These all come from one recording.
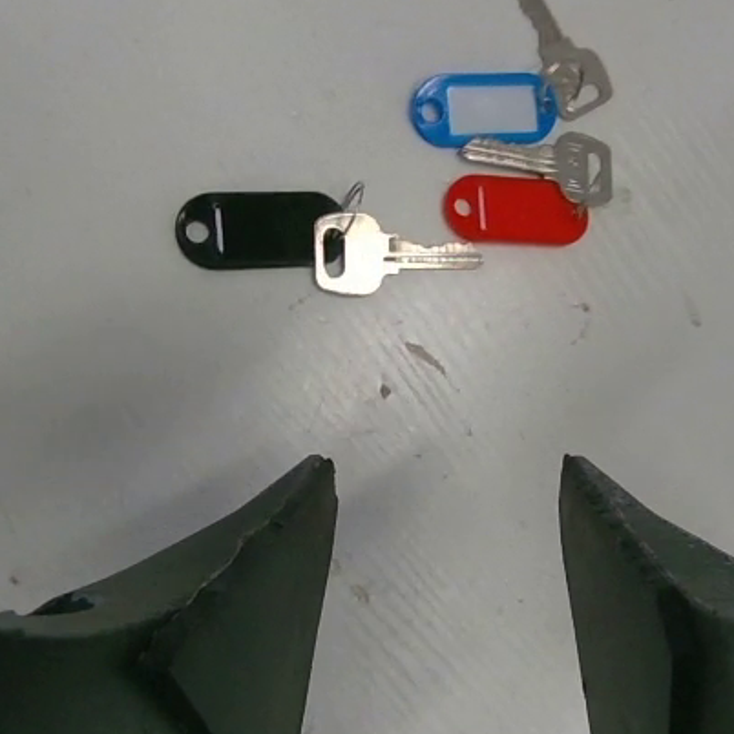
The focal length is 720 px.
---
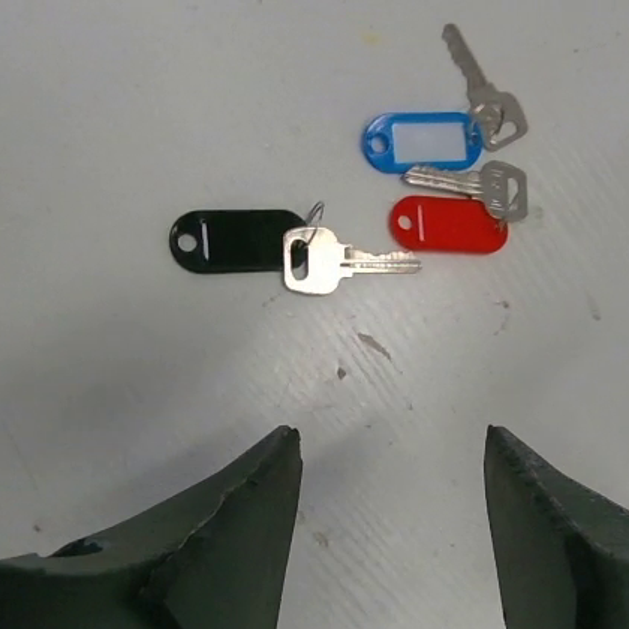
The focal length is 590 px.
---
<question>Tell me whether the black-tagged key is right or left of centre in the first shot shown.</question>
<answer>Left.</answer>
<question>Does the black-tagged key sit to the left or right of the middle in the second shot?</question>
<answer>Left.</answer>
